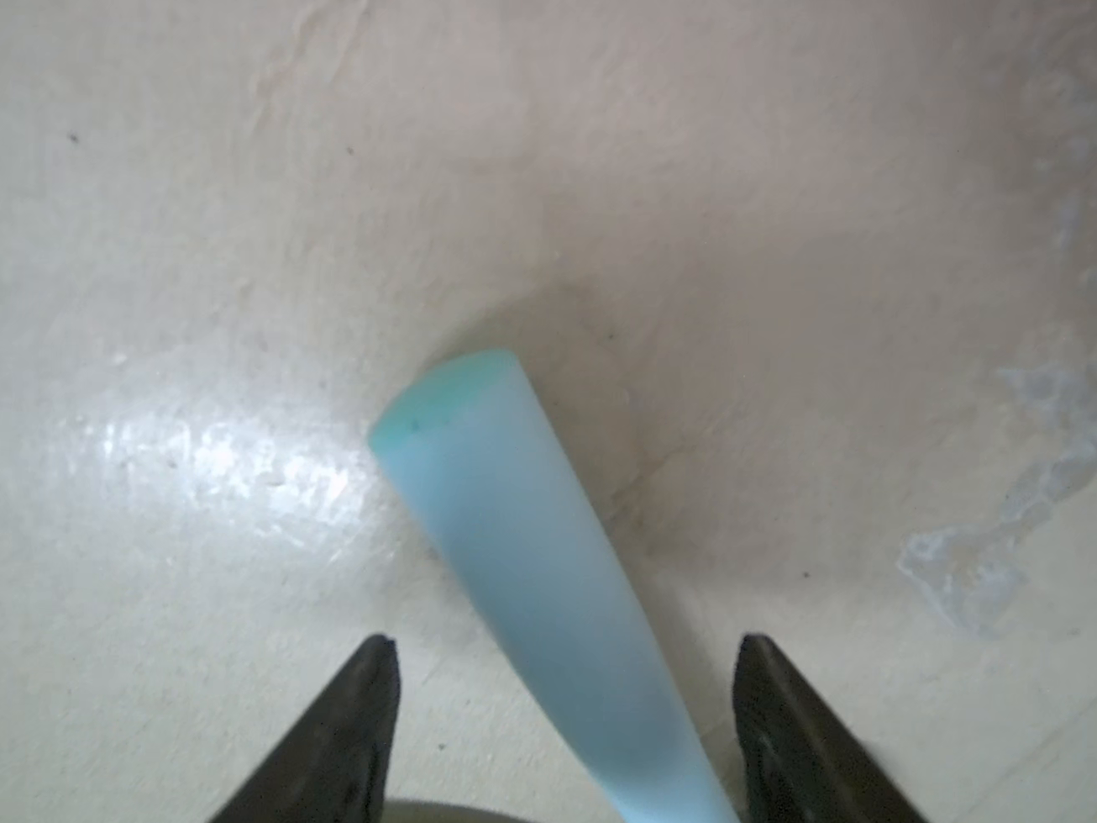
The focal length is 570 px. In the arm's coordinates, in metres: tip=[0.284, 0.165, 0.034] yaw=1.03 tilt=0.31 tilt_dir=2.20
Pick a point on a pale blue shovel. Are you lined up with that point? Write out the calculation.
Pale blue shovel: at (511, 525)
Spot straight below the gripper: (570, 683)
Offset right in the picture ≈ -0.010 m
Offset up in the picture ≈ 0.028 m
Picture right, in the arm's axes = (cos(yaw), sin(yaw)) = (cos(1.03), sin(1.03)) = (0.515, 0.857)
Picture up, in the arm's axes = (-sin(yaw), cos(yaw)) = (-0.857, 0.515)
Move = offset right × picture right + offset up × picture up = -0.010 × (0.515, 0.857) + 0.028 × (-0.857, 0.515) = (-0.029, 0.006) m
Target = tip + move = (0.284, 0.165) + (-0.029, 0.006) = (0.255, 0.171) m
Length of the move = √((-0.029)² + 0.006²) = 0.030 m
Lined up (within 0.02 m)? 0.030 ≥ 0.02, so no
